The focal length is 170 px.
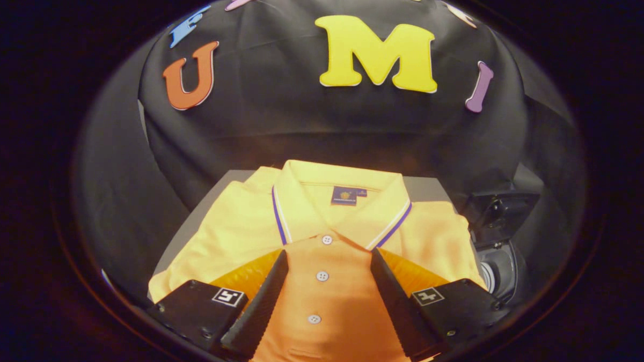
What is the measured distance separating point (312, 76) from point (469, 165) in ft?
2.579

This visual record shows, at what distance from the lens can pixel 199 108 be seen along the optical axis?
1.549 ft

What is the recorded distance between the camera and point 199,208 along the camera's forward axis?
0.201 metres

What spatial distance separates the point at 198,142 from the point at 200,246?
2.142 ft

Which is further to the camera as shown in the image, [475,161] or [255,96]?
[475,161]

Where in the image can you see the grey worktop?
(204,207)

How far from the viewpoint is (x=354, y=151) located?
0.605 m

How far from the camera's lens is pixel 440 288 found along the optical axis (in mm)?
58

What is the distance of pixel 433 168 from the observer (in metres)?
0.631

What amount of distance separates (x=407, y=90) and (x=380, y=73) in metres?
0.108

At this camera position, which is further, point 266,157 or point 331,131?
point 266,157

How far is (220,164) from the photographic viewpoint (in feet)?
2.178

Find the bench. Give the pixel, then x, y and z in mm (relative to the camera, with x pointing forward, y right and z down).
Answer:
(429, 188), at (221, 158, 12)

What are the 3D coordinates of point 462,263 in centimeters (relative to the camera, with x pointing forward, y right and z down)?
(9.8, 12.7, 8.6)

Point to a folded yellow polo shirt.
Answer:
[327,243]

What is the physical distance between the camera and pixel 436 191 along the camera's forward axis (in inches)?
8.38

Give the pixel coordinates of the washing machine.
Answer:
(498, 243)

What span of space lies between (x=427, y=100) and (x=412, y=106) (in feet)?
0.208

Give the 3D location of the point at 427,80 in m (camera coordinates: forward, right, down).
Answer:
(0.368, 0.322, -0.370)

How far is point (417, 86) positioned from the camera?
394mm

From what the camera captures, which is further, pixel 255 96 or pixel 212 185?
pixel 212 185
